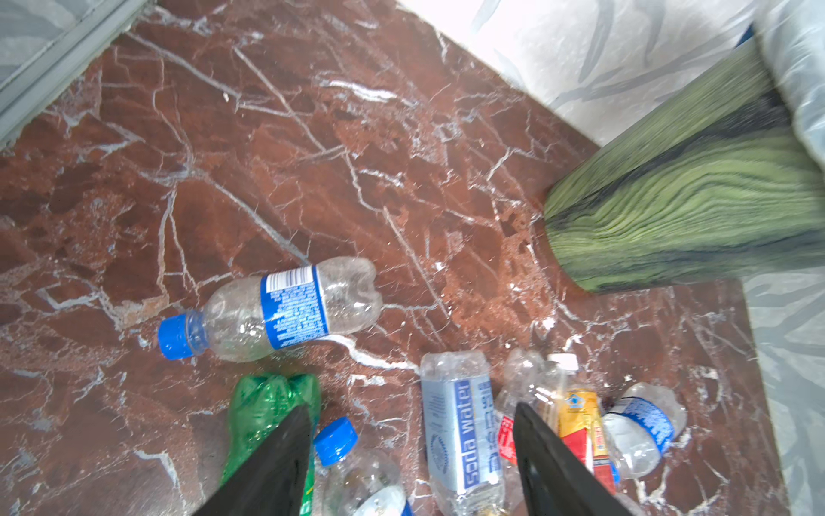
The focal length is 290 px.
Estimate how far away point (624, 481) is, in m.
0.369
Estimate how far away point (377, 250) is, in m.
0.318
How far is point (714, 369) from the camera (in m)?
0.517
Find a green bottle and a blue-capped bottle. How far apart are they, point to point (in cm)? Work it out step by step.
Green bottle: at (267, 396), depth ≈ 19.8 cm
Blue-capped bottle: at (264, 314), depth ≈ 20.8 cm
Difference across the image ≈ 5.1 cm
Depth difference = 20.8 − 19.8 = 1.0 cm
Straight-line distance = √(difference across the image² + depth difference²) = √(5.1² + 1.0²) = 5.2 cm
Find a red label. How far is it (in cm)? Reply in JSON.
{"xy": [505, 452], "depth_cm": 26.7}
